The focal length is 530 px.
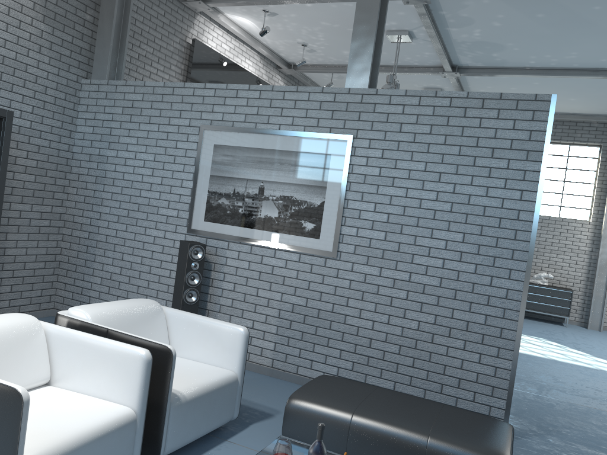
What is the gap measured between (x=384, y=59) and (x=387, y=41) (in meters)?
0.85

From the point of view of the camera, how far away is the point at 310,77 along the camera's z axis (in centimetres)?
997

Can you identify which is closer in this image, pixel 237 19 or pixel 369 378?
pixel 369 378

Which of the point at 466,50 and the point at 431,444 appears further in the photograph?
the point at 466,50

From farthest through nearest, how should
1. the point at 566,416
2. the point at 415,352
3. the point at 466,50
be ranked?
the point at 466,50 > the point at 566,416 > the point at 415,352

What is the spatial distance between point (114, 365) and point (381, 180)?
246 cm

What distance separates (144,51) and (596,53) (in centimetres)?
571

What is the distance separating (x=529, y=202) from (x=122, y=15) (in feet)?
14.7

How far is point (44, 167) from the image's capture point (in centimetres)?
521

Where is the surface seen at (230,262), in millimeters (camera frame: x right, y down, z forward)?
(-651, 316, 4711)

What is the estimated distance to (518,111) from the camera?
150 inches

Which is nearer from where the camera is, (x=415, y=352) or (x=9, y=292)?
(x=415, y=352)

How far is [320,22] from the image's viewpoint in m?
7.06

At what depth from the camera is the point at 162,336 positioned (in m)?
3.49

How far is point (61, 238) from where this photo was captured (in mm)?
5512

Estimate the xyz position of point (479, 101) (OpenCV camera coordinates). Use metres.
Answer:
(1.31, -0.94, 3.91)

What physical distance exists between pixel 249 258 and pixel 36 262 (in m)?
2.29

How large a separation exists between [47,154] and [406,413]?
166 inches

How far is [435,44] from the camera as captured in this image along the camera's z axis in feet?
22.8

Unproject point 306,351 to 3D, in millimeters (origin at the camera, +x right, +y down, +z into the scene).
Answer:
(22, 1034, 4400)

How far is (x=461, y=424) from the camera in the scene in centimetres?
302

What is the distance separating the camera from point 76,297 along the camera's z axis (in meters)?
5.42

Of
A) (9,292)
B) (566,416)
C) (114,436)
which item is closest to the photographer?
(114,436)
